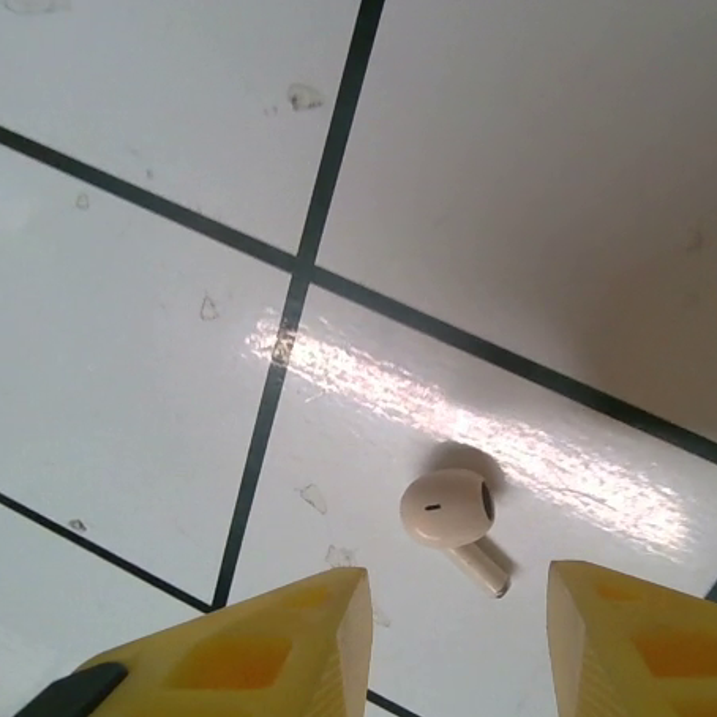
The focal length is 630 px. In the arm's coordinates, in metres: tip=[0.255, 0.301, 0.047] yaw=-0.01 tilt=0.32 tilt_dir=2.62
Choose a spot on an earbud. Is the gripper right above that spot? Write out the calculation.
Earbud: at (449, 503)
Going straight down, the gripper lands at: (505, 483)
Offset right in the picture ≈ -0.010 m
Offset up in the picture ≈ -0.001 m
Picture right, in the arm's axes = (cos(yaw), sin(yaw)) = (cos(-0.01), sin(-0.01)) = (1.000, -0.010)
Picture up, in the arm's axes = (-sin(yaw), cos(yaw)) = (0.010, 1.000)
Move = offset right × picture right + offset up × picture up = -0.010 × (1.000, -0.010) + (-0.001) × (0.010, 1.000) = (-0.010, -0.001) m
New position = tip + move = (0.255, 0.301) + (-0.010, -0.001) = (0.245, 0.300) m
Distance to move = √((-0.010)² + (-0.001)²) = 0.010 m
Lined up (within 0.02 m)? 0.010 < 0.02, so yes
